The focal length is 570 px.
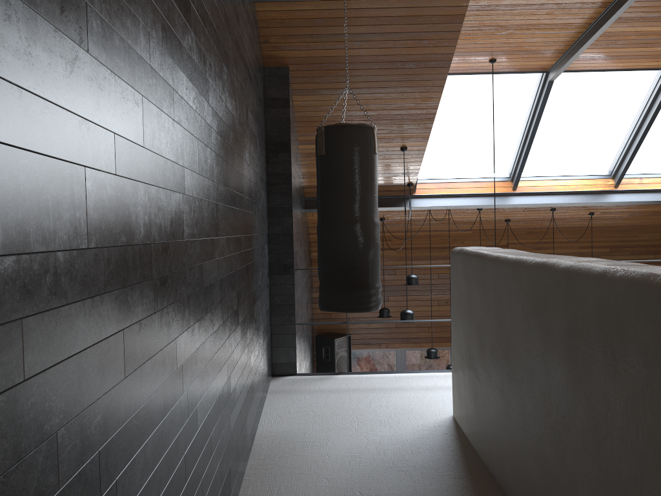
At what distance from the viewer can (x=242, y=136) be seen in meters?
3.20

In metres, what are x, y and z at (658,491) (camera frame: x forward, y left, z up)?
(1.38, -0.79, -0.59)

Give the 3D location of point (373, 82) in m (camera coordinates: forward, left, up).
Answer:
(5.09, -0.38, 1.46)

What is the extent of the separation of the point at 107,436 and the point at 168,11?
44.6 inches

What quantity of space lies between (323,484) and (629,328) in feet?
5.92

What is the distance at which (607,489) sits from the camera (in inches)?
64.5

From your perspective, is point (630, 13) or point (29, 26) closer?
point (29, 26)

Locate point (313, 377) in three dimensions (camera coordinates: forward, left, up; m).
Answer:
(4.82, 0.14, -1.10)

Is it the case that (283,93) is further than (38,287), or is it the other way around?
(283,93)

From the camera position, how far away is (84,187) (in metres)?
0.97

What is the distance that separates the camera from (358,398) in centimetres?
420

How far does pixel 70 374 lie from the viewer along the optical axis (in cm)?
89

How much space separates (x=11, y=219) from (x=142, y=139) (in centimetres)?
61

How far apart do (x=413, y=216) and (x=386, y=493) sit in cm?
562

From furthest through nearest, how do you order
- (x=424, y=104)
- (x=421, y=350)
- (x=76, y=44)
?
1. (x=421, y=350)
2. (x=424, y=104)
3. (x=76, y=44)

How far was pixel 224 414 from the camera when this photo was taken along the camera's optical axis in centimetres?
234

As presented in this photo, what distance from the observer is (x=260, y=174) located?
425cm

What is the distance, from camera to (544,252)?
936cm

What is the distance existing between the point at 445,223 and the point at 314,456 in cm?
561

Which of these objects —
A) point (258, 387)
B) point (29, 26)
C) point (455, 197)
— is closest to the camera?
point (29, 26)

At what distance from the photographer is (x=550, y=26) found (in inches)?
200

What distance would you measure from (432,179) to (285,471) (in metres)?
5.14

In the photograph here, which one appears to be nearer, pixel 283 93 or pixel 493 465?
pixel 493 465
